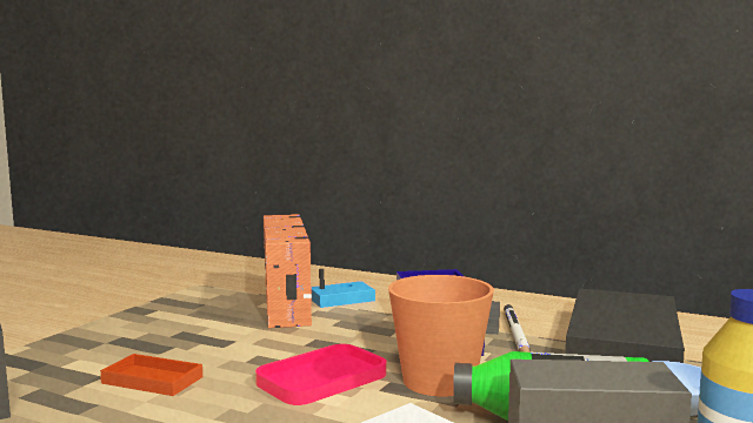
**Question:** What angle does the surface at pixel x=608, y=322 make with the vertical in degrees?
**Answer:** 90 deg

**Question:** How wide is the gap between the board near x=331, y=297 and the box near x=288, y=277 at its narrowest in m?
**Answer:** 0.005 meters

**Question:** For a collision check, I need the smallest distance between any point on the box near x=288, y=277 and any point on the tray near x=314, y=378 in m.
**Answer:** 0.090 meters

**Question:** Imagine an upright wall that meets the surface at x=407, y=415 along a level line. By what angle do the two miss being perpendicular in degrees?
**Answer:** 0 deg

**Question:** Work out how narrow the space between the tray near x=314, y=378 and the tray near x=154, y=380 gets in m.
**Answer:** 0.048 meters

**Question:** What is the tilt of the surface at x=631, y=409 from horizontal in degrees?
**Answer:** 90 deg

